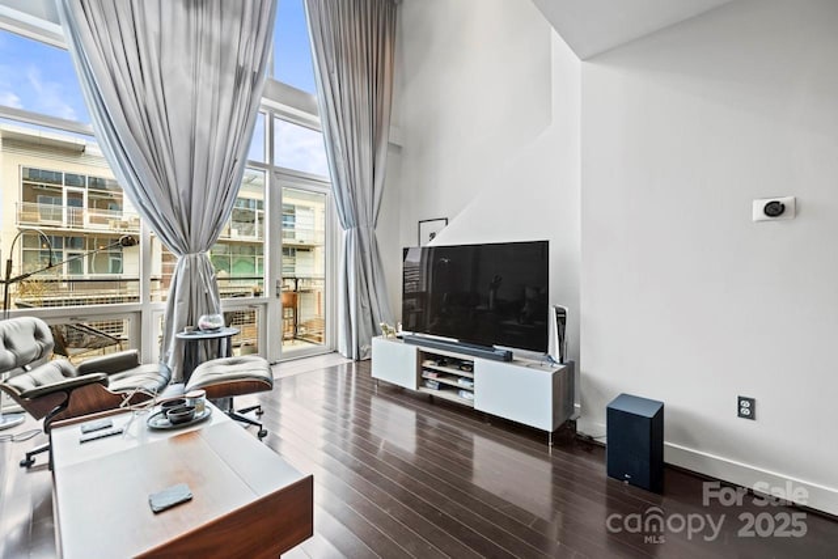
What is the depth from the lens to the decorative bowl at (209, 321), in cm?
328.1
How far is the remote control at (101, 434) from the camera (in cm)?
170.0
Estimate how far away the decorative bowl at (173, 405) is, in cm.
191.5
